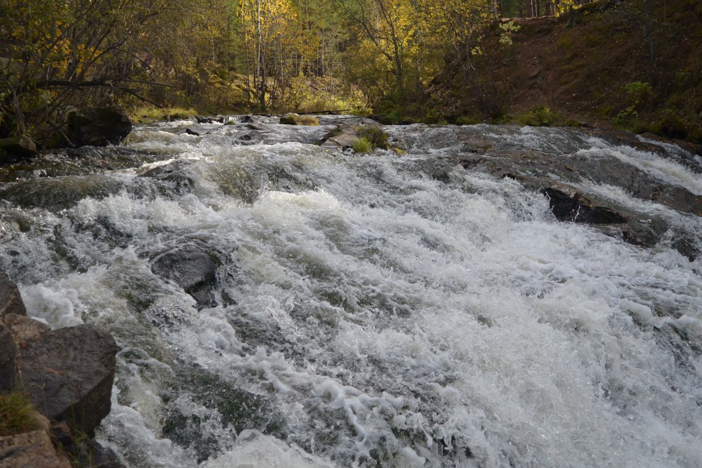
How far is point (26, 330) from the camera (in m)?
3.652
